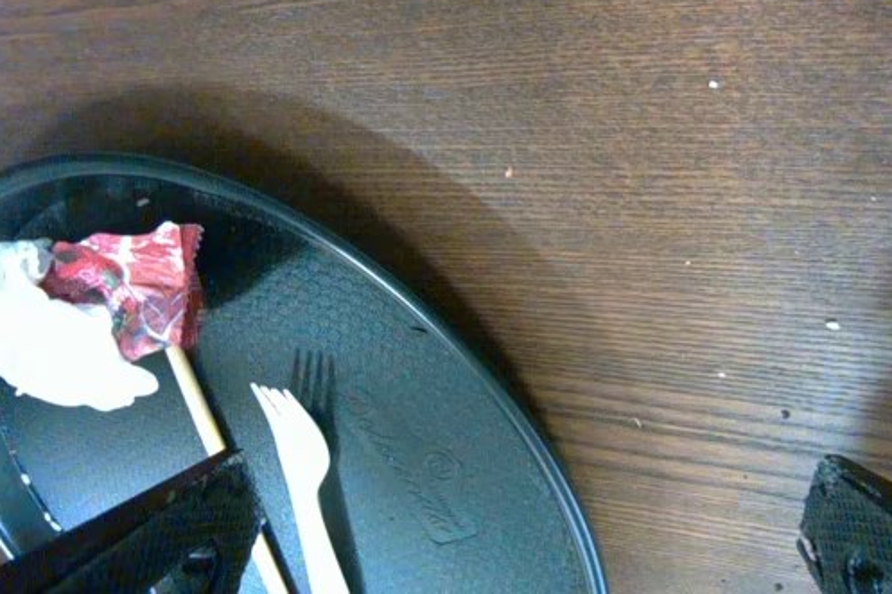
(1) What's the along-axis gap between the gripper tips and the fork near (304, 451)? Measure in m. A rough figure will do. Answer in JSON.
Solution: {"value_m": 0.12}
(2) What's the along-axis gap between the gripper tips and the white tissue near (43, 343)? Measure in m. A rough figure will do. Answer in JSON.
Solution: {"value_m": 0.13}
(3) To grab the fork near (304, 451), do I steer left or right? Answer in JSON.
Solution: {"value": "left"}
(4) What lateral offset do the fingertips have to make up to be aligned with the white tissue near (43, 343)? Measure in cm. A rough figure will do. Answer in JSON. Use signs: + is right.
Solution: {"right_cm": -20}
